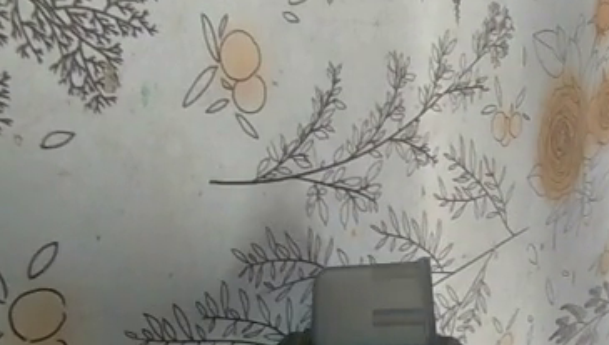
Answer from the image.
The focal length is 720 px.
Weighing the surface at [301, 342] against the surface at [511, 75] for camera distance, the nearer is the surface at [301, 342].
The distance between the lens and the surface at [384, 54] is 17.7 centimetres.
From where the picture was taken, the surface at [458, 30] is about 20.0 centimetres away.
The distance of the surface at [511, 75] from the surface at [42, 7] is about 14.9 centimetres.
